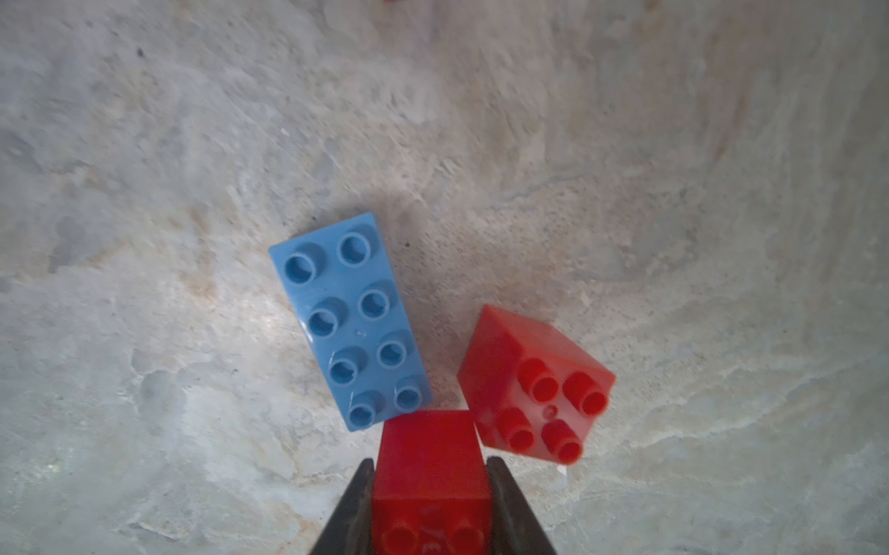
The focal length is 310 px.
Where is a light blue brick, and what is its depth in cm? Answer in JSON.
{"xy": [349, 318], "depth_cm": 9.4}
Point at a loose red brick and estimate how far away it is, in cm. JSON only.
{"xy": [533, 385], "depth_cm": 8.4}
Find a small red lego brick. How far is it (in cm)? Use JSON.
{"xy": [428, 447], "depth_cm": 9.4}
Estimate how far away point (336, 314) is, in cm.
9.0
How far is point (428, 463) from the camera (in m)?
0.088
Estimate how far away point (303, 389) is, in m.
0.122
